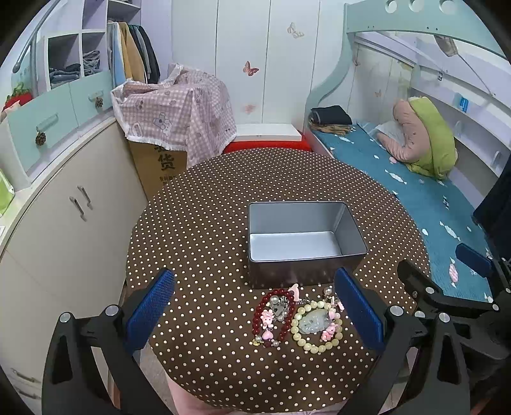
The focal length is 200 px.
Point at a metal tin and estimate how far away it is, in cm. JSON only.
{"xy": [300, 242], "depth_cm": 30.4}
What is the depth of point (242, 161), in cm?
48.6
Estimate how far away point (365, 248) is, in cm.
21.5
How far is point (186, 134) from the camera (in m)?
0.881
